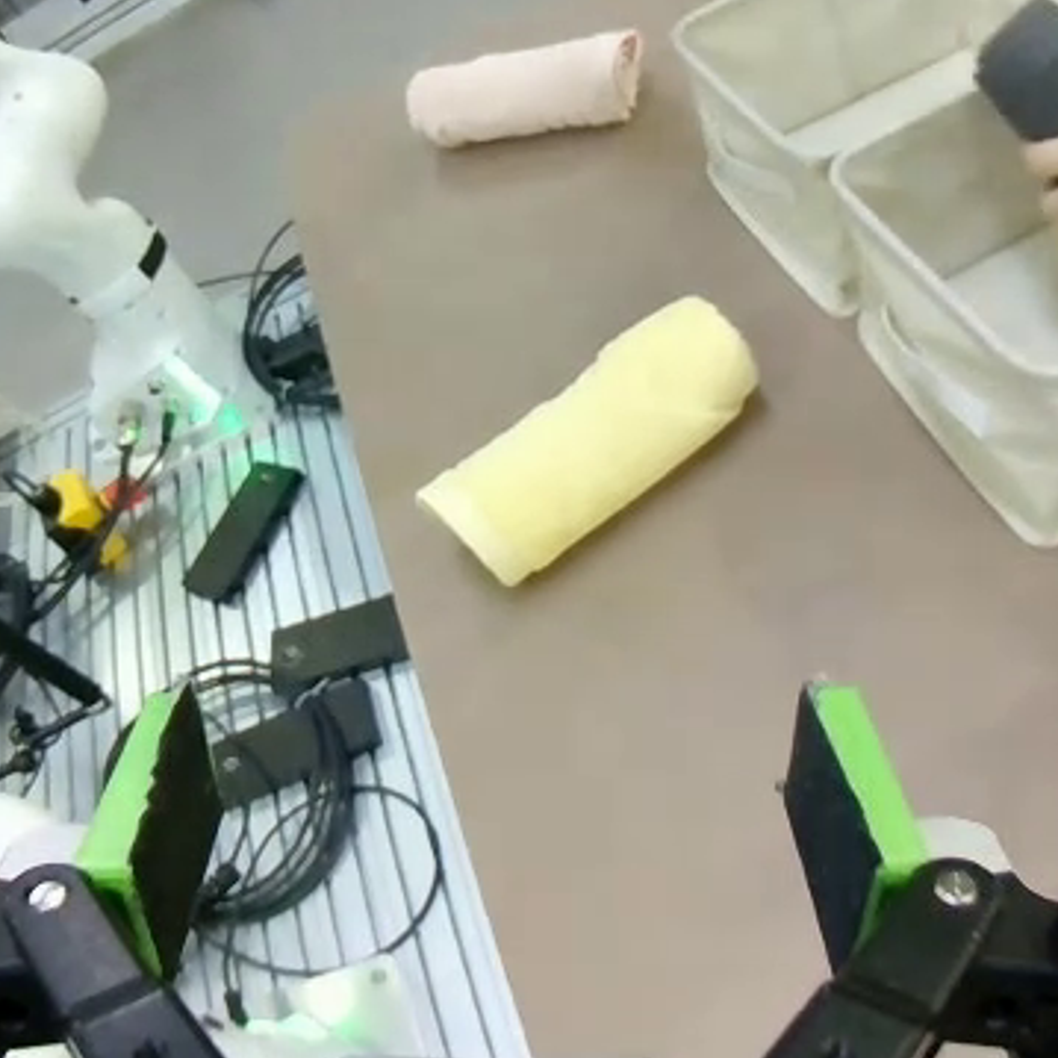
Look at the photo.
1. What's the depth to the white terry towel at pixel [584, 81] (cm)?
~91.9cm
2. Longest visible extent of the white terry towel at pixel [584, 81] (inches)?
~8.7in
